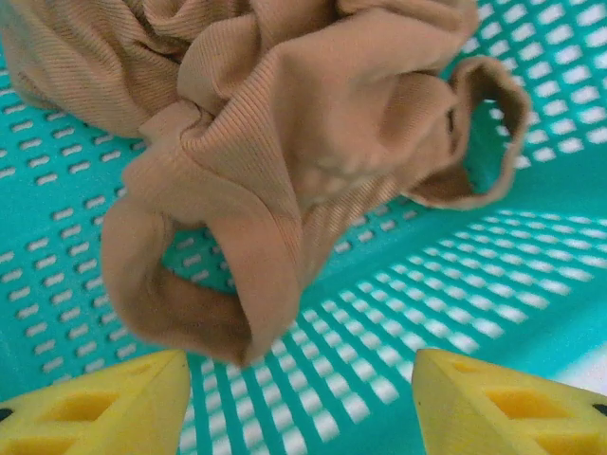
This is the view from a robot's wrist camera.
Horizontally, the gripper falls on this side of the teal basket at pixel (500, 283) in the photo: left
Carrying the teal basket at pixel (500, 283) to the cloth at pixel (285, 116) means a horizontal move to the left in the frame.
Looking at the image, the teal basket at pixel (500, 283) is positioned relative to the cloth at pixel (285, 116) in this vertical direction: down.
